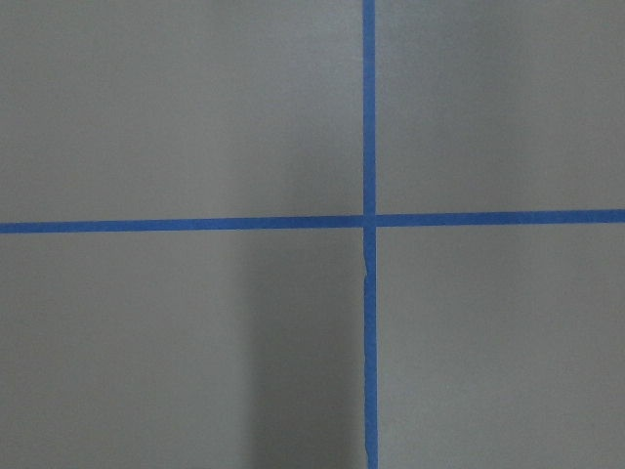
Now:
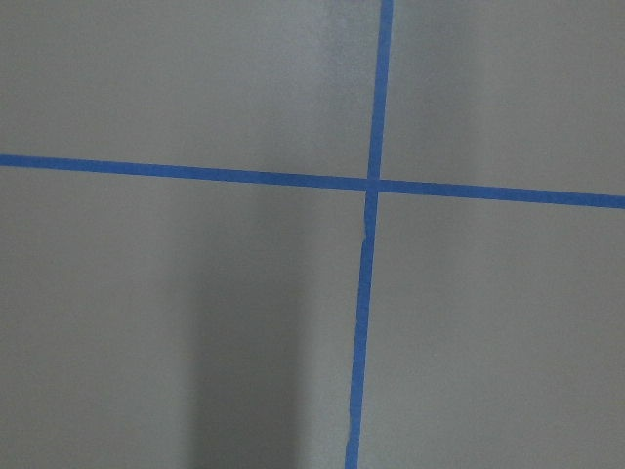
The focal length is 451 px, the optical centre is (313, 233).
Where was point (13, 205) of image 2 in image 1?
[42, 268]
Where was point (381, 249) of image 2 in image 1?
[384, 284]
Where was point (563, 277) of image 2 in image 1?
[576, 299]
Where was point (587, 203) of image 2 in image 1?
[594, 221]
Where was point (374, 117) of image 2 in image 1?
[366, 154]
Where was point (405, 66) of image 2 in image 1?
[393, 101]
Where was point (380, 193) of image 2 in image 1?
[378, 229]
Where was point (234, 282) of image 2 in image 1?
[245, 326]
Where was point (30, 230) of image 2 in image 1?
[59, 289]
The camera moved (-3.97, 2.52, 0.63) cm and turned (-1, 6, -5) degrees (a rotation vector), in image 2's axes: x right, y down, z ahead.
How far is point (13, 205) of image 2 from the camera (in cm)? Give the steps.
In image 1: (42, 268)
Lens distortion: small
Without the rotation = (42, 268) rotated by (1, -6, 5) degrees = (-28, 235)
Disparity in x = -28 - 13 = -41 px
Pixels from centre = -28 - 313 = -341 px
Depth = (focal length * move right - pixels from centre * move ahead) / disparity = (451 * (-3.97) - (-341) * 0.63) / (-41) = (-1790.47 - (-214.83)) / (-41) = -1575.64 / (-41) = 38.4 cm
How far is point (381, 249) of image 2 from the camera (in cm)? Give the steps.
In image 1: (384, 284)
Lens distortion: small
Without the rotation = (384, 284) rotated by (1, -6, 5) degrees = (332, 279)
Disparity in x = 332 - 381 = -49 px
Pixels from centre = 332 - 313 = 19 px
Depth = (focal length * move right - pixels from centre * move ahead) / disparity = (451 * (-3.97) - 19 * 0.63) / (-49) = (-1790.47 - 11.97) / (-49) = -1802.44 / (-49) = 36.8 cm
